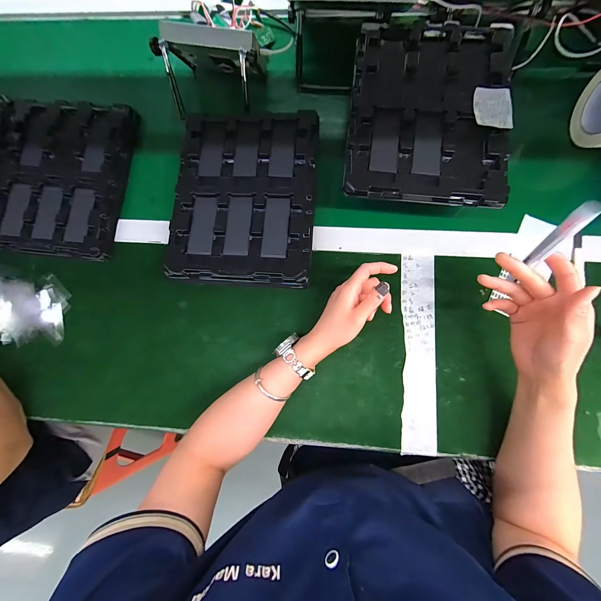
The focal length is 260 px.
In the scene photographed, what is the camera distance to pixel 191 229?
0.40 metres

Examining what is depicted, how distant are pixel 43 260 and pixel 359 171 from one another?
54.3 cm

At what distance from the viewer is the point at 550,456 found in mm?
310

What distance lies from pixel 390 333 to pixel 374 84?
1.210 feet

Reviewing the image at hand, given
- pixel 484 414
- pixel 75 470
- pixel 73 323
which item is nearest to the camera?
pixel 484 414

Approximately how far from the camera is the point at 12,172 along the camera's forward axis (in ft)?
1.47

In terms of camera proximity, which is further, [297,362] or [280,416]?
[280,416]

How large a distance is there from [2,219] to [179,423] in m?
0.47

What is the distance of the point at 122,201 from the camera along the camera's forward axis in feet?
1.47

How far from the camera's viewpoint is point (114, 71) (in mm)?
494

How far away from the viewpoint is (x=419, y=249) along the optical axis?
1.358 feet

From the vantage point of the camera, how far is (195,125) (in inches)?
16.74

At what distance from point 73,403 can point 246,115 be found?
548 mm

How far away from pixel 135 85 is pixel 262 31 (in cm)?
25.3

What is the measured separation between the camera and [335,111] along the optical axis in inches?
17.93

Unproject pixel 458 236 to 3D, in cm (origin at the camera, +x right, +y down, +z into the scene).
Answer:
(26.2, -10.6, 42.4)

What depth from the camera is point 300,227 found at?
37.9 centimetres

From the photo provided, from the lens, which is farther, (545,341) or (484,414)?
(484,414)

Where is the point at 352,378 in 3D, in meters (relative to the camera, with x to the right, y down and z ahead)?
(0.079, 0.119, 0.393)

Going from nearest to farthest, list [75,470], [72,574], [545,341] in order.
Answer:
[72,574]
[545,341]
[75,470]

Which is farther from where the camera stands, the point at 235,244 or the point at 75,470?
the point at 75,470

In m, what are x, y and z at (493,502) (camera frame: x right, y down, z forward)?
(0.271, 0.282, 0.360)

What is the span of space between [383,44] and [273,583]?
0.64m
